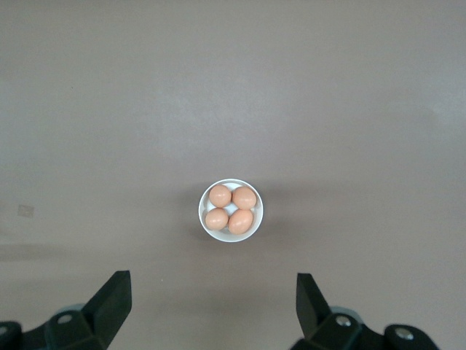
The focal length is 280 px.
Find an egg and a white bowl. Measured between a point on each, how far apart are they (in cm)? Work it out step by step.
Egg: pixel (240, 222), depth: about 51.9 cm
White bowl: pixel (222, 235), depth: about 53.1 cm
Gap in the image plane: about 4.3 cm
Depth gap = 53.1 - 51.9 = 1.2 cm
Total distance = sqrt(gap in the image plane^2 + depth gap^2) = sqrt(4.3^2 + 1.2^2) = 4.5 cm
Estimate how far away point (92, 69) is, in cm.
53.1
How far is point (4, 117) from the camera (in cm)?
53.5
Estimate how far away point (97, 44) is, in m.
0.53
